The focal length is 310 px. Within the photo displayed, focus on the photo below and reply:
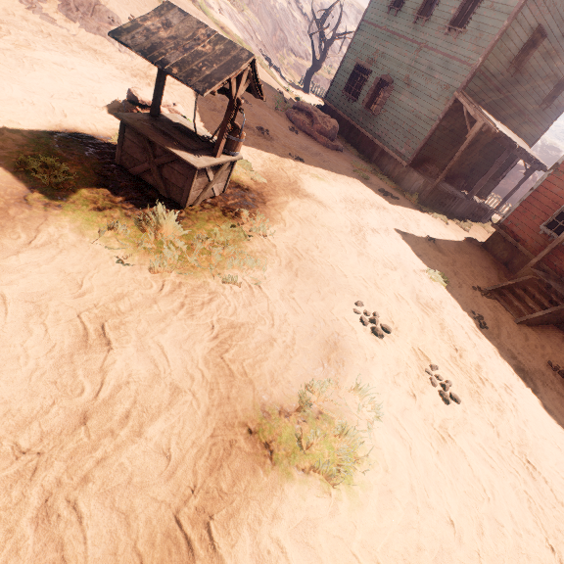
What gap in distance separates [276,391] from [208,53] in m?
4.42

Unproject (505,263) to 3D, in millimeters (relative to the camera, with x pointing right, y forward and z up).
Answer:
(8639, 11725, 699)

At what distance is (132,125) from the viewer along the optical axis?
4.74m

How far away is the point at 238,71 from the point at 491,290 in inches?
331

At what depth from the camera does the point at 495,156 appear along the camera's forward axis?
15921 millimetres

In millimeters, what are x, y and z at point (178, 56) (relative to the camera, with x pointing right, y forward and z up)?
(-1322, 4103, 2916)

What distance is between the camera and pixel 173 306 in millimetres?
3644

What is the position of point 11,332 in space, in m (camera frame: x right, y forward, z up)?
(-2.25, 2.71, -0.42)

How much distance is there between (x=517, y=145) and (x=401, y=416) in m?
13.5

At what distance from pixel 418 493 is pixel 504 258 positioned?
11.7 meters

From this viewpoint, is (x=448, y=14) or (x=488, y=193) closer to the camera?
(x=448, y=14)

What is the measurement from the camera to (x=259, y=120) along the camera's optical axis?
11681 millimetres

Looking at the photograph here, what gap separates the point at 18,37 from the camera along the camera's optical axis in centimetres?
746

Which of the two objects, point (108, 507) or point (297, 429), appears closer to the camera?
point (108, 507)

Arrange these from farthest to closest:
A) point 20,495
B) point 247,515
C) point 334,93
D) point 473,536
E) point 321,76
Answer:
point 321,76 → point 334,93 → point 473,536 → point 247,515 → point 20,495

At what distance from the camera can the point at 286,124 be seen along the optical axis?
43.6 ft

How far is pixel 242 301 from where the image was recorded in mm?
4114

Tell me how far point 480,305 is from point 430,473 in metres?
5.67

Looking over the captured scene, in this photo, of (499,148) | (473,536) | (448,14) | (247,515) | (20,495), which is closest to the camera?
(20,495)

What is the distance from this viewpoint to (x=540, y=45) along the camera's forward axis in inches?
469

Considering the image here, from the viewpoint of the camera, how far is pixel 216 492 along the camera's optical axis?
7.84 feet

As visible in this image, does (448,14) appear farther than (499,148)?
No

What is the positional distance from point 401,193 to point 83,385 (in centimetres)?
1377
